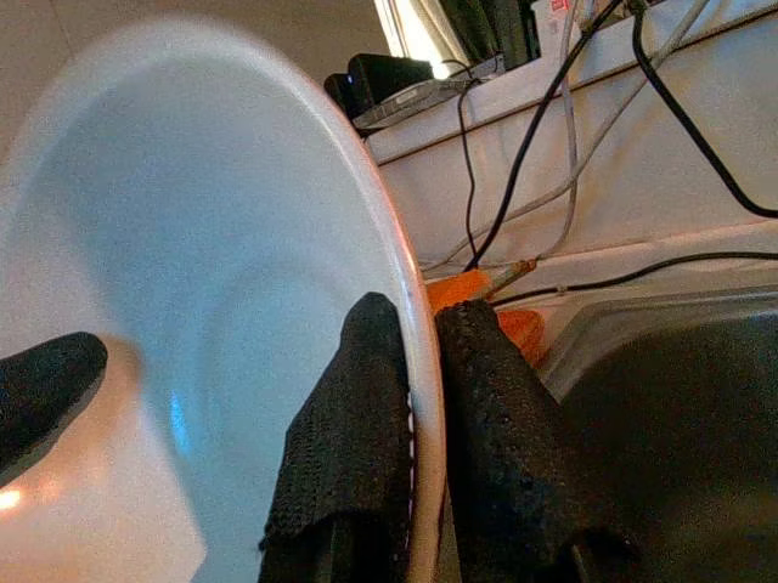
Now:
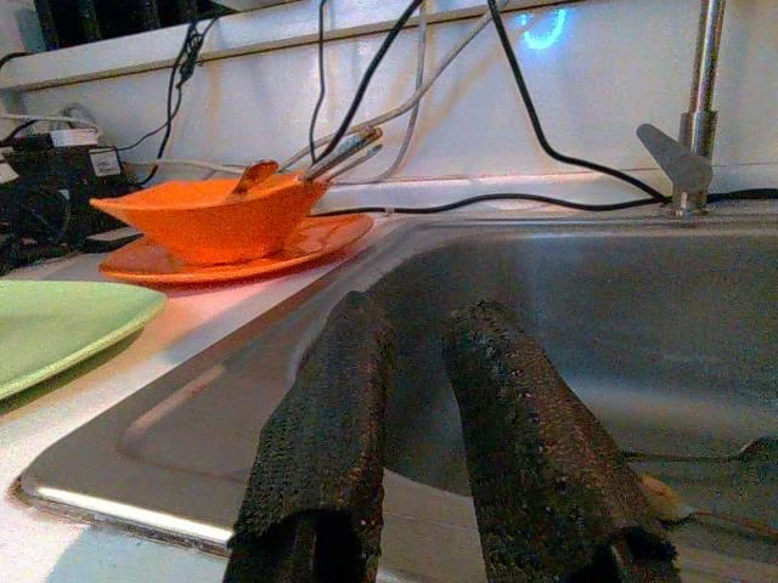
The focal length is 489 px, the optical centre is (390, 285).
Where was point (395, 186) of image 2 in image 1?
[564, 260]
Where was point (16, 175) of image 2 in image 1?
hidden
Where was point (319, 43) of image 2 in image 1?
[462, 135]
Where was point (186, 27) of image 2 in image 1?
hidden
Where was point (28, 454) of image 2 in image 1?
out of view
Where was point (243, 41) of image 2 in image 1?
[394, 150]
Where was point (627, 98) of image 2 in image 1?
out of view
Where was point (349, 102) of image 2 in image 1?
[502, 189]
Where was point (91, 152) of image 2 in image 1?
hidden
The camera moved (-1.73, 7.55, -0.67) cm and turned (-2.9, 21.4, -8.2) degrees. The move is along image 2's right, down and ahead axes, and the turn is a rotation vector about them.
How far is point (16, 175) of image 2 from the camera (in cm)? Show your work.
Same point in image 1: hidden, so can't triangulate
Estimated depth ≈ 59.8 cm
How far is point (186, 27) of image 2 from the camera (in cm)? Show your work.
Same point in image 1: hidden, so can't triangulate
Estimated depth ≈ 57.4 cm
